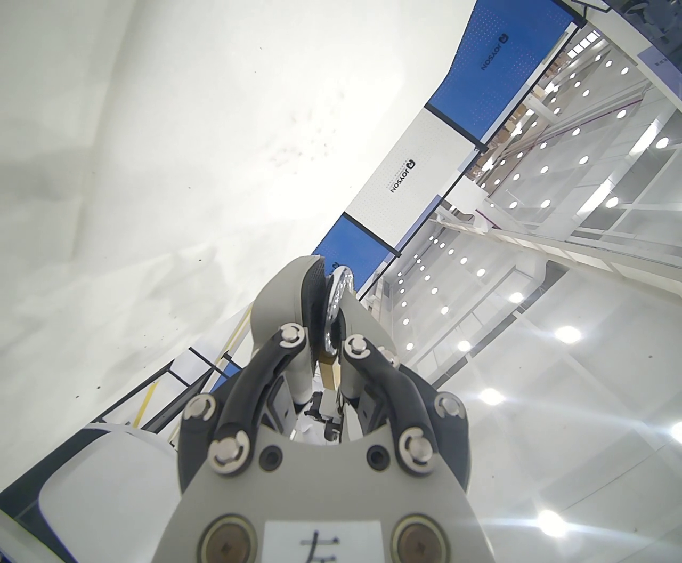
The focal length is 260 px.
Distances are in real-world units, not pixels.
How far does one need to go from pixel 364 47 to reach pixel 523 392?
9.422 metres

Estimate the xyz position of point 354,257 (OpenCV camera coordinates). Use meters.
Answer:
(0.285, -0.328, 3.269)

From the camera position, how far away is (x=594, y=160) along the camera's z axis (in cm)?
791.0

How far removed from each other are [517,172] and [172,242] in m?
14.643

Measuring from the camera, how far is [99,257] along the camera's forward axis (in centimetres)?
11.3

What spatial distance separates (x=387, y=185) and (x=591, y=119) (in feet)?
37.932

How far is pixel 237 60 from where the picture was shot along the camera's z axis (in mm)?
99

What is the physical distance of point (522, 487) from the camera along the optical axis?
597.6cm

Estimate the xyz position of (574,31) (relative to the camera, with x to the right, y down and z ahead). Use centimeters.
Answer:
(230.9, -239.3, 204.4)

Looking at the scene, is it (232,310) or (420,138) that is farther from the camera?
(420,138)

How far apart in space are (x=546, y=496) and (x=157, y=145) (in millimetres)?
9069

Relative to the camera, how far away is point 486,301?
9.604m

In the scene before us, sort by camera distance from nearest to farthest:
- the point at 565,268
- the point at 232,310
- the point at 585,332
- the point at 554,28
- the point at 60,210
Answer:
the point at 60,210 < the point at 232,310 < the point at 554,28 < the point at 585,332 < the point at 565,268

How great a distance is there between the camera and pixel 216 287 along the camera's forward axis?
0.275m

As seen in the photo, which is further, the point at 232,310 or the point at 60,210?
the point at 232,310

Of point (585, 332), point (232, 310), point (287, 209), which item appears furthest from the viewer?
point (585, 332)

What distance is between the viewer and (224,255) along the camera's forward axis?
231 mm

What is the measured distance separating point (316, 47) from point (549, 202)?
12211mm

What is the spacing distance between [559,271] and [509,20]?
8.326 metres

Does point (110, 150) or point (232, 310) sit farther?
point (232, 310)

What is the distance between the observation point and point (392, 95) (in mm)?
298

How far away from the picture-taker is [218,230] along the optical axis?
7.37 inches

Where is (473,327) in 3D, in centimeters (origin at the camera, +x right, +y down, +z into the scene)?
(535.8, 168.4, 949.4)
